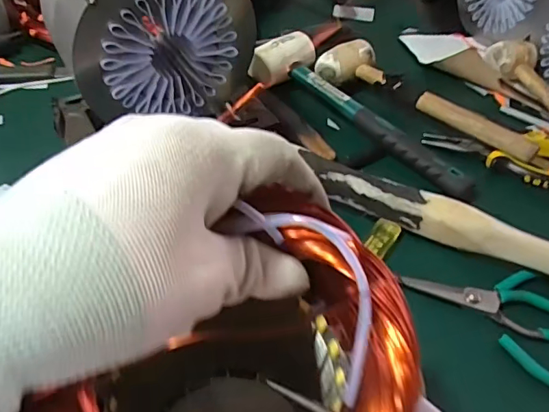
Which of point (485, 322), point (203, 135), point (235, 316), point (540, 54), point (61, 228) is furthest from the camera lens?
point (540, 54)

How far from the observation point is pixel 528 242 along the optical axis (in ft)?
1.302

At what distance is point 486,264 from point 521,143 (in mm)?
144

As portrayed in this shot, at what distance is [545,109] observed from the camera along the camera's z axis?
57.7 cm

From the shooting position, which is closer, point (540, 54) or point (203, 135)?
point (203, 135)

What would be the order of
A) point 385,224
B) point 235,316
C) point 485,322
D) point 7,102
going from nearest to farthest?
point 235,316
point 485,322
point 385,224
point 7,102

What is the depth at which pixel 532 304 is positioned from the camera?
39.3 centimetres

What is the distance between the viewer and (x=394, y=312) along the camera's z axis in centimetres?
17.4

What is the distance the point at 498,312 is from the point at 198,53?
325 mm

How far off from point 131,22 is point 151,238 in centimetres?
27.4

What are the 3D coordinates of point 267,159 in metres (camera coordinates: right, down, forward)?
(-0.003, -0.017, 0.182)

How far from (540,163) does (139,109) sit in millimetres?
400

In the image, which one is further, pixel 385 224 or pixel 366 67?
pixel 366 67

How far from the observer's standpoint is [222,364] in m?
0.317

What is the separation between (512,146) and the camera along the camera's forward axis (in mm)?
484

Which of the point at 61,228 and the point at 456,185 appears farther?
the point at 456,185

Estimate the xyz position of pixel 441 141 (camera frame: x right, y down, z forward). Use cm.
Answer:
(18.0, -7.0, 52.5)

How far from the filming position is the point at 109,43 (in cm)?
36.6

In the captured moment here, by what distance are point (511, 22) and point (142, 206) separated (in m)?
0.670

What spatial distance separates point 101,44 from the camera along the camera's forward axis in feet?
1.199

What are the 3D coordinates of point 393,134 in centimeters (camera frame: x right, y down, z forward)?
(12.2, -7.3, 49.9)

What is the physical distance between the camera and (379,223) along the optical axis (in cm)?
43.9

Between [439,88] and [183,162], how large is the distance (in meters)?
0.545
